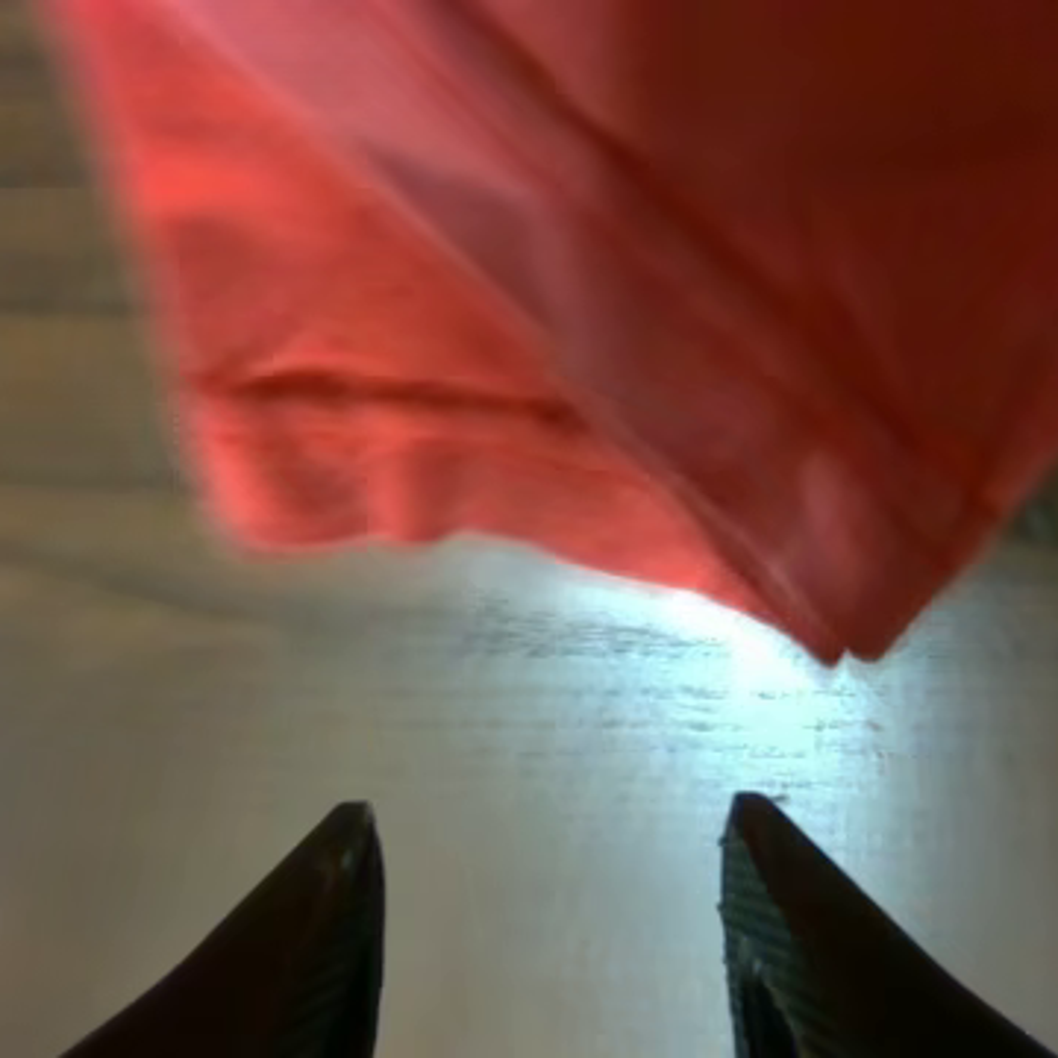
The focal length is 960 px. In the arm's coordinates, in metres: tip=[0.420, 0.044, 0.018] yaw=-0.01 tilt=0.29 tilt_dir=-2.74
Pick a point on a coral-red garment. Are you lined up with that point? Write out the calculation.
Coral-red garment: at (668, 289)
Spot straight below the gripper: (611, 682)
Gap right in the image: about 0.004 m
Gap up in the image: about 0.052 m
Image right, in the arm's axes = (cos(yaw), sin(yaw)) = (cos(-0.01), sin(-0.01)) = (1.000, -0.010)
Image up, in the arm's axes = (-sin(yaw), cos(yaw)) = (0.010, 1.000)
Move = gap right * image right + gap up * image up = 0.004 * (1.000, -0.010) + 0.052 * (0.010, 1.000) = (0.005, 0.052) m
Target = tip + move = (0.420, 0.044) + (0.005, 0.052) = (0.425, 0.096) m
Distance to move = sqrt(0.005^2 + 0.052^2) = 0.052 m
Lined up (within 0.02 m)? 0.052 >= 0.02, so no
